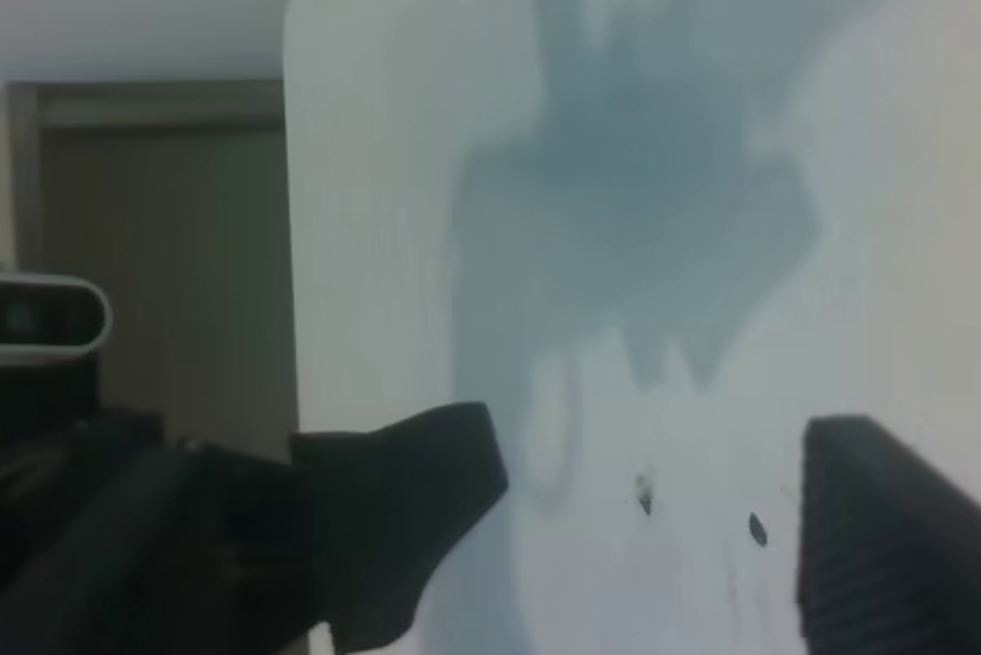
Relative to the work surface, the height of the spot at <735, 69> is zero inches.
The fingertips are six inches off the work surface.
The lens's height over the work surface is eight inches.
